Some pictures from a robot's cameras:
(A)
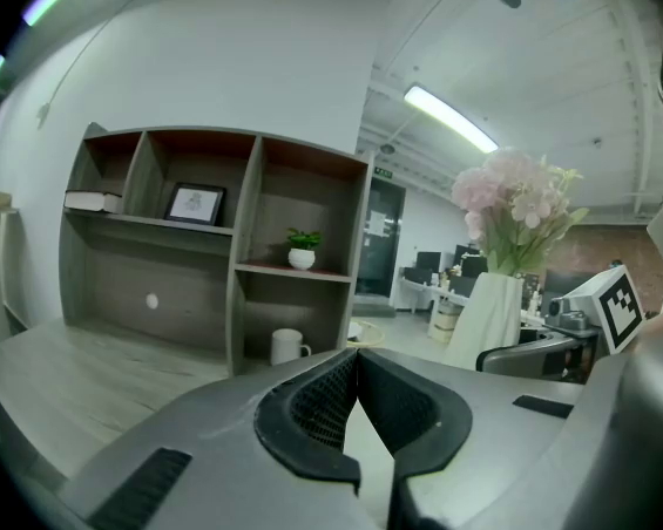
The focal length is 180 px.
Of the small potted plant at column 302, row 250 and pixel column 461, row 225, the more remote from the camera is pixel column 461, row 225.
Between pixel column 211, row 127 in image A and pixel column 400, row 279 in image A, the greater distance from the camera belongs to pixel column 400, row 279 in image A.
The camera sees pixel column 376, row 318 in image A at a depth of 11 ft.
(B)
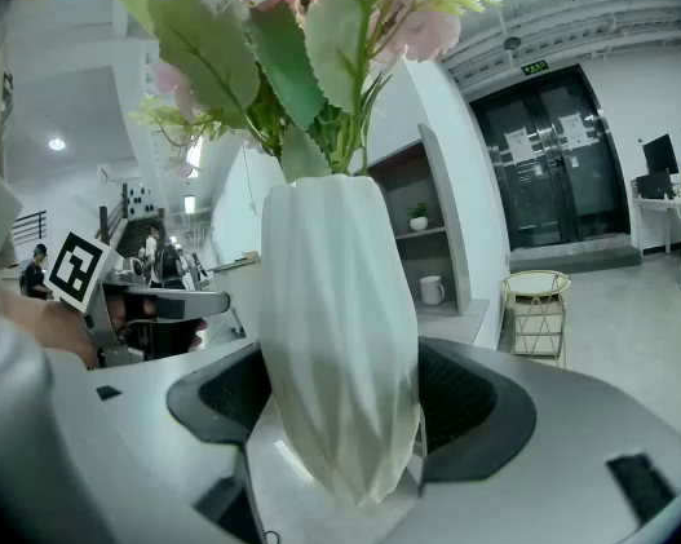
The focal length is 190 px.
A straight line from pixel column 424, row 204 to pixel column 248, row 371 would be 2 ft long.
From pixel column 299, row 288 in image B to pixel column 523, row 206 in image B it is 12 ft.
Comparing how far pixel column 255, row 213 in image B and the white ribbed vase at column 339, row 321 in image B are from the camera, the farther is pixel column 255, row 213 in image B.
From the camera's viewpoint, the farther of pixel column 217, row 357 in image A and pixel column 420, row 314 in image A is pixel column 420, row 314 in image A.
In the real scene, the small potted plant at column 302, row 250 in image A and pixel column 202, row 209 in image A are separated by 1 ft, point to point.
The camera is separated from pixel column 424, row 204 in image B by 2 ft.
